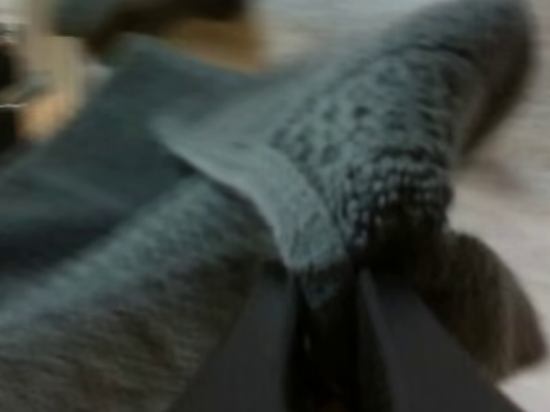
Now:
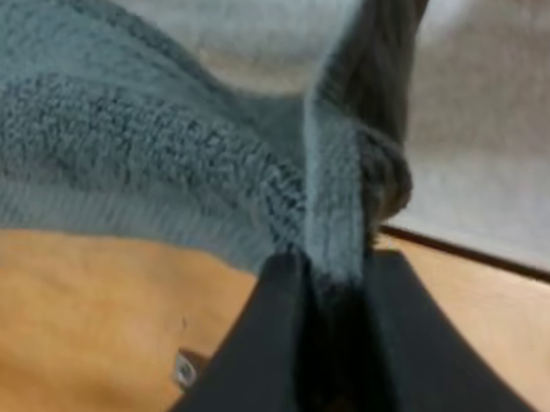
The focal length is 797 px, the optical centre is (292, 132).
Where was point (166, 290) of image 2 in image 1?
out of view
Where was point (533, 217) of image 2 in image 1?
out of view
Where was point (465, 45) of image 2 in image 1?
out of view
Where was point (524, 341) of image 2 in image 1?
out of view
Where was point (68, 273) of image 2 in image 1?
out of view
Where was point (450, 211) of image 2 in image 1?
out of view
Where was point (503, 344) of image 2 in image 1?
out of view
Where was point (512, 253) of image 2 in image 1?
out of view
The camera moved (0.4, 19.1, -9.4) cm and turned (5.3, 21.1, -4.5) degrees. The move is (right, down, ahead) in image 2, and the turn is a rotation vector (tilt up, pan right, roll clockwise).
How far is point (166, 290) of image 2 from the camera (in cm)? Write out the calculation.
Same point in image 1: out of view, so can't triangulate
Depth ≈ 47.8 cm
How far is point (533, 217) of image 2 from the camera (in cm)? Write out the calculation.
Same point in image 1: out of view, so can't triangulate
Depth ≈ 37.9 cm
